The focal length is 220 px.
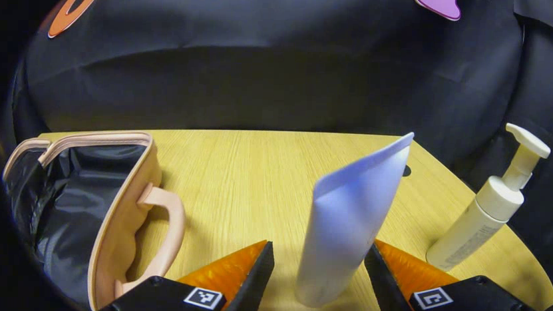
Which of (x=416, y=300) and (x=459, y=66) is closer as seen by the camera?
(x=416, y=300)

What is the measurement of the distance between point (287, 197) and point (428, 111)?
388mm

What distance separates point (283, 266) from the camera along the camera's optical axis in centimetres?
16.6

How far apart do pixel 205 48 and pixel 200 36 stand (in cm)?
2.6

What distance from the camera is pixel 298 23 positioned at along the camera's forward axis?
0.922 ft

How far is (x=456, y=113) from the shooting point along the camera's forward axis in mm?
365

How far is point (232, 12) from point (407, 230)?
437mm

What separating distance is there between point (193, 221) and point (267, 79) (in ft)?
0.884

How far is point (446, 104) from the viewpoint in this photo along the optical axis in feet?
1.160

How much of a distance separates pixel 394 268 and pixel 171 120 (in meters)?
0.412

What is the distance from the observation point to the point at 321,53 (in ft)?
1.030

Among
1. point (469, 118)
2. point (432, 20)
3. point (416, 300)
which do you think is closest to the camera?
point (416, 300)

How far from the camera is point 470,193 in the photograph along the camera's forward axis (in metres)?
0.248

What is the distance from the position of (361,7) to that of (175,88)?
1.181 feet

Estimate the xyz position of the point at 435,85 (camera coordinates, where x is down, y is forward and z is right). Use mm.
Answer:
(-178, 336, 333)

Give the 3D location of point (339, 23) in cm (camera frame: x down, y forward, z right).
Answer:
(-25.4, 28.0, 9.0)

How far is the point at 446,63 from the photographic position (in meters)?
0.302

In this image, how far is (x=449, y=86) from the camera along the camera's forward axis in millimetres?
329

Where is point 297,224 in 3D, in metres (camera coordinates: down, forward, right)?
(0.082, 0.211, 0.020)

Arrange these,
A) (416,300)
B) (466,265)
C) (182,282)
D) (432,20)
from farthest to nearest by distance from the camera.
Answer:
(432,20) > (466,265) > (182,282) > (416,300)

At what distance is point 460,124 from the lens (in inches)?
15.09

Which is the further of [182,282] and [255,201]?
[255,201]
